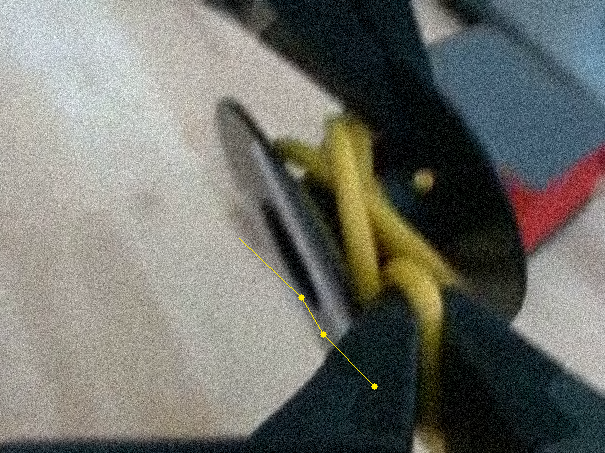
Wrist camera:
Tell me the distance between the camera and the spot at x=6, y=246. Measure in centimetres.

roughly 24.4 centimetres

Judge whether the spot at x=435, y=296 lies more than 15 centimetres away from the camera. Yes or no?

no

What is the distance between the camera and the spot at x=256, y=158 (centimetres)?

roughly 13.0 centimetres

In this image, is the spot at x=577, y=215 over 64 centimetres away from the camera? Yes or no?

no

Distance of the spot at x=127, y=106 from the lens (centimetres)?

roughly 30.7 centimetres

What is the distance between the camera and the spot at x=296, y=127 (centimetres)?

roughly 32.4 centimetres

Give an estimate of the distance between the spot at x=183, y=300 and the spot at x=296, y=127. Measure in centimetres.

roughly 12.1 centimetres

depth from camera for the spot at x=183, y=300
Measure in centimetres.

roughly 24.5 centimetres

